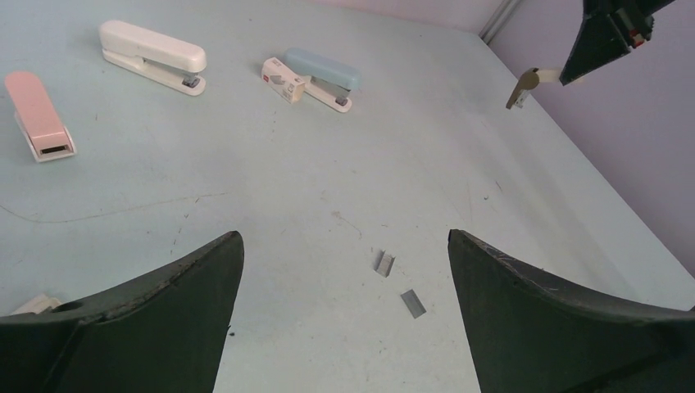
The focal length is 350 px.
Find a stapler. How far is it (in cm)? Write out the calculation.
Position in the image: (165, 59)
Opposite edges: (100, 39), (199, 72)
Size in the image = √((199 − 100)² + (72 − 39)²) = 104 px
True size ≈ 10.2 cm
Depth = focal length × true size / size in the image = 350 × 10.2 / 104 = 34.3 cm
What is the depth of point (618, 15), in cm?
39.8
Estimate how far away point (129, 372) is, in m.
0.07
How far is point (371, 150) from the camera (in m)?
0.46
